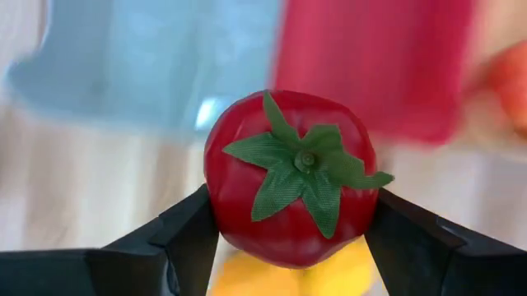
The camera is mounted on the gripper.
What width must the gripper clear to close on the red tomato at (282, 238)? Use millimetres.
That'd be about 55 mm.
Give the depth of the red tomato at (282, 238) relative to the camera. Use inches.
About 3.1 in from the camera.
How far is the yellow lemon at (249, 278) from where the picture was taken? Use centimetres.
20.4 cm.
